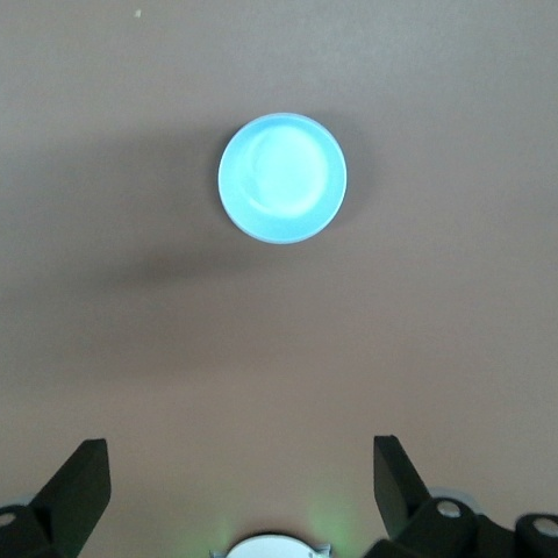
Looking at the blue bowl, how wide is it (inches)? Number only.
4.8
